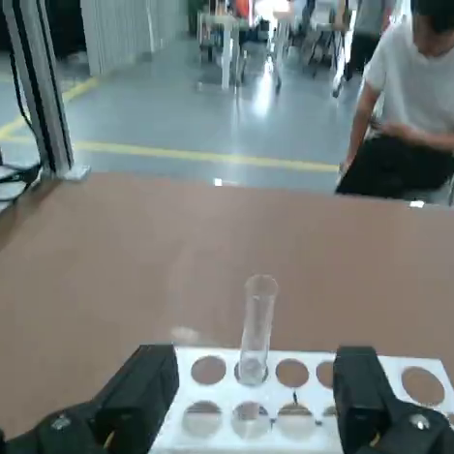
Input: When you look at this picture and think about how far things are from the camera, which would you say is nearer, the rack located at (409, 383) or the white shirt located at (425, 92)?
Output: the rack
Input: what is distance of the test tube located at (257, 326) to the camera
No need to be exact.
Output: 22cm
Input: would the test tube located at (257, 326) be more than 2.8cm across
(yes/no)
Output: no
